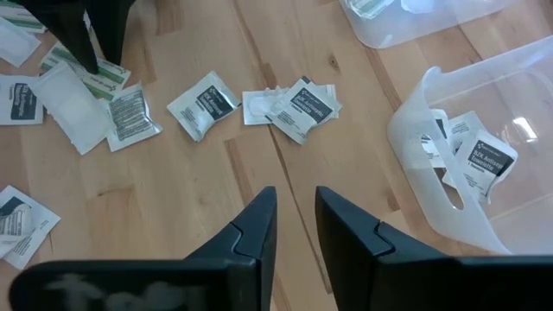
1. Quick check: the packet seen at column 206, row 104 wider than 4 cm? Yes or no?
yes
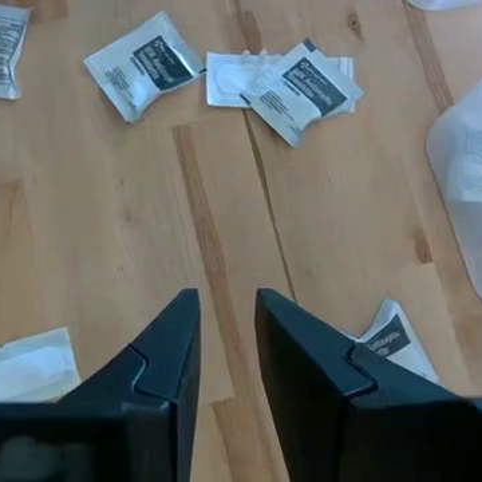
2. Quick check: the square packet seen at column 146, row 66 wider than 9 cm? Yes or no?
no
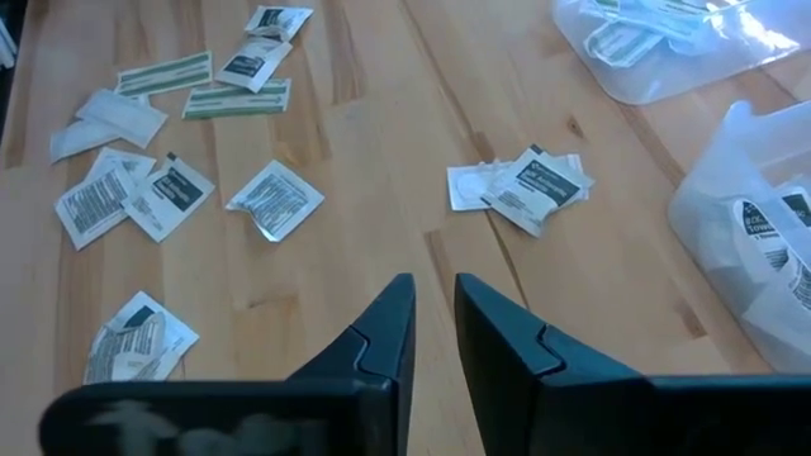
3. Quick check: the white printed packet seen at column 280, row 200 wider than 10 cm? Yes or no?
no
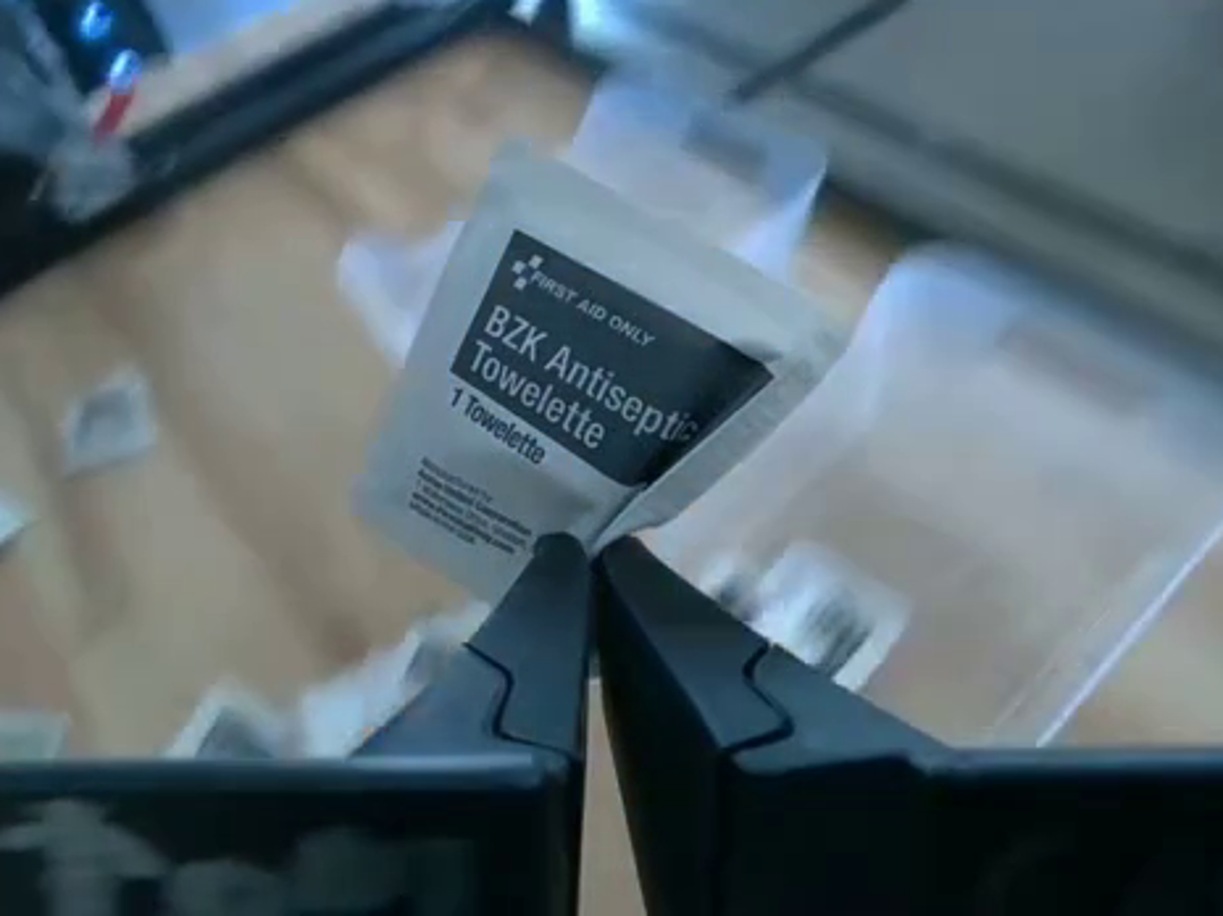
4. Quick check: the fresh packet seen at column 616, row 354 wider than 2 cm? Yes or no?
yes
